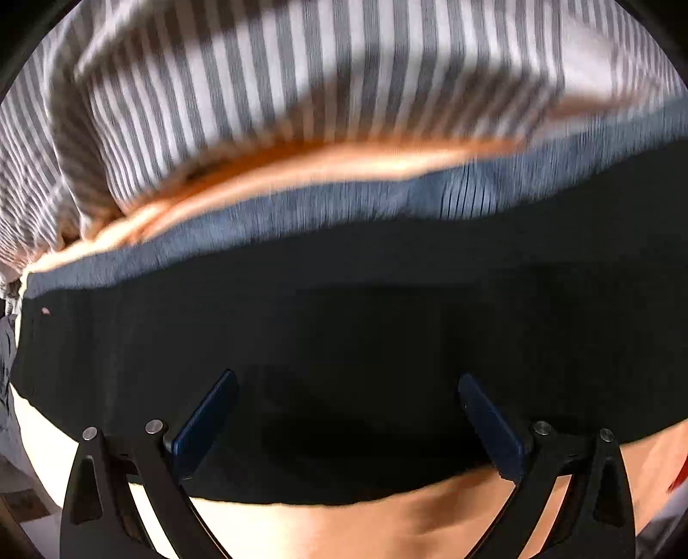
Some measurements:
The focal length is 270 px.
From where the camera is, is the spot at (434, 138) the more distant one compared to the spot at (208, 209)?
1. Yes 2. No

2

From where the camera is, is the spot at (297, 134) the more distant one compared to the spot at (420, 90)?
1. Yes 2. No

1

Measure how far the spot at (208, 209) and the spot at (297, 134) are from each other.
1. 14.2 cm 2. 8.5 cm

2

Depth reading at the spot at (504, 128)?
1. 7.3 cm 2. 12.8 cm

2

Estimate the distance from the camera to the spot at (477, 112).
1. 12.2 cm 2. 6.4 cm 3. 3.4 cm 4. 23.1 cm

1

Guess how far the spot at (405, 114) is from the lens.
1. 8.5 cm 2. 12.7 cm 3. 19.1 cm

2

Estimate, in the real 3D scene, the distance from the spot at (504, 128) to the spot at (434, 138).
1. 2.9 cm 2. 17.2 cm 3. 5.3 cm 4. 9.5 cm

3

